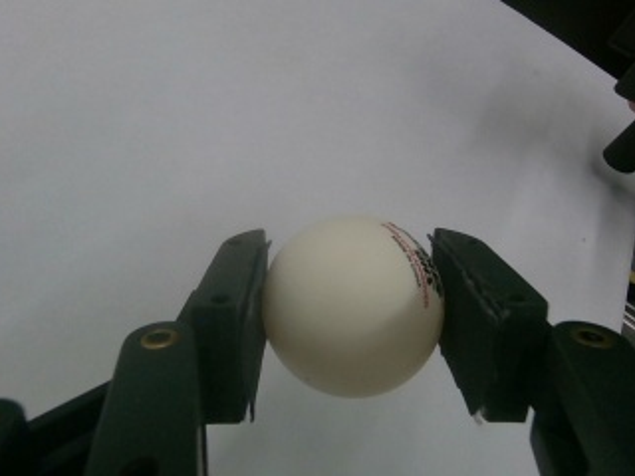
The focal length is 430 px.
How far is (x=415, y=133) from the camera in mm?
265

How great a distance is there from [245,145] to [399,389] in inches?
5.27

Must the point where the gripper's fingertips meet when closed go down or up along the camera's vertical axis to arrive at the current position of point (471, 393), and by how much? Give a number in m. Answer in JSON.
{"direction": "down", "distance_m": 0.018}

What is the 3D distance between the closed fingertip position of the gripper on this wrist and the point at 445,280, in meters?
0.035

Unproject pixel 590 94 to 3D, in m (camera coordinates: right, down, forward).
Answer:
(0.235, -0.124, 0.373)

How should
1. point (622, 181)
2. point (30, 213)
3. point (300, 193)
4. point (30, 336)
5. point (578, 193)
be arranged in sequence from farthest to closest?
point (622, 181) > point (578, 193) > point (300, 193) > point (30, 213) > point (30, 336)

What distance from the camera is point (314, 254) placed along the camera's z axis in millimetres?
78

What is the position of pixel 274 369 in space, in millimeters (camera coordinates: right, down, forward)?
(-16, 50, 161)

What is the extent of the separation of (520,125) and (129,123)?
0.850ft

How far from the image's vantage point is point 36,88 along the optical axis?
0.190 meters

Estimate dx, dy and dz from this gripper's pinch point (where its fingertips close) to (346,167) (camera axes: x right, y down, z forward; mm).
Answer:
(8, -45, 116)

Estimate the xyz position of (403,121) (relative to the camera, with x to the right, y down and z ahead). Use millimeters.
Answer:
(53, -72, 267)

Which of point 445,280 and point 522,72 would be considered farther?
point 522,72

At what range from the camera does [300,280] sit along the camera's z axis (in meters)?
0.077

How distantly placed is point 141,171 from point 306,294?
0.459ft

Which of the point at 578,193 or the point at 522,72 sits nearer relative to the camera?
the point at 578,193

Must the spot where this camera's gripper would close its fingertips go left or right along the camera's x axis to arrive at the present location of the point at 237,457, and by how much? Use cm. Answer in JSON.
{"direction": "left", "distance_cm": 3.4}

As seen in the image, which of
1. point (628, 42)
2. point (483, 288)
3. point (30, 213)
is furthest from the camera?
point (628, 42)

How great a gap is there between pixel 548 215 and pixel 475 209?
56mm

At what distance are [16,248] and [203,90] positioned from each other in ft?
0.391

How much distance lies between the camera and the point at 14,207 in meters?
0.160

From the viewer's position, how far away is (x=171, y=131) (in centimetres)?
20.3

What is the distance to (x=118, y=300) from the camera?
0.510 ft

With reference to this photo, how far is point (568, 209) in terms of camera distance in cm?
27.6

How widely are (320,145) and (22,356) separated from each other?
0.162 m

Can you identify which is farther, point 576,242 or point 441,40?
point 441,40

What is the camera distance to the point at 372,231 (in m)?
0.081
